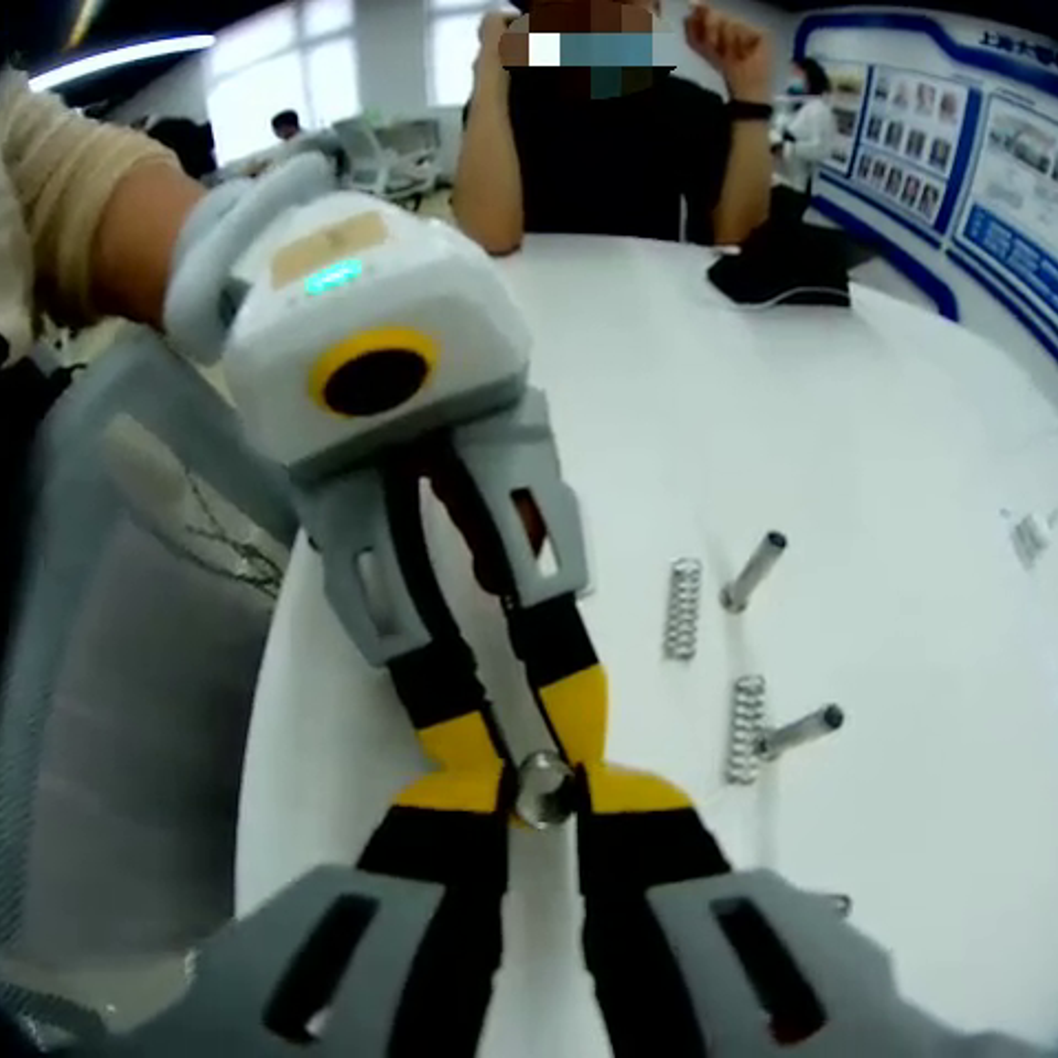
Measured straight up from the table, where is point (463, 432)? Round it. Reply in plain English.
Point (463, 432) is 12cm above the table.
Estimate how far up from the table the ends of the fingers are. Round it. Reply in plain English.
To bring its tips level with the table, the hand must descend 7cm.
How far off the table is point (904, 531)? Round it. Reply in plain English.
Measured up from the table, point (904, 531) is at 0cm.
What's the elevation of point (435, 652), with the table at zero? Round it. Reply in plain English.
Measured up from the table, point (435, 652) is at 9cm.
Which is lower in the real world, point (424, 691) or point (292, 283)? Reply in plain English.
Of point (424, 691) and point (292, 283), point (424, 691) is lower.
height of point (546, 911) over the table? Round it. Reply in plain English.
Point (546, 911) is 0cm above the table.
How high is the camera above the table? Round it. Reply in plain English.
The lens's height over the table is 21cm.
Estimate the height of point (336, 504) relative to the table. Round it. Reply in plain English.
Measured up from the table, point (336, 504) is at 11cm.
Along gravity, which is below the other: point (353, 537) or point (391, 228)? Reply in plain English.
Of point (353, 537) and point (391, 228), point (353, 537) is lower.
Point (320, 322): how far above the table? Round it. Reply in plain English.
Measured up from the table, point (320, 322) is at 17cm.
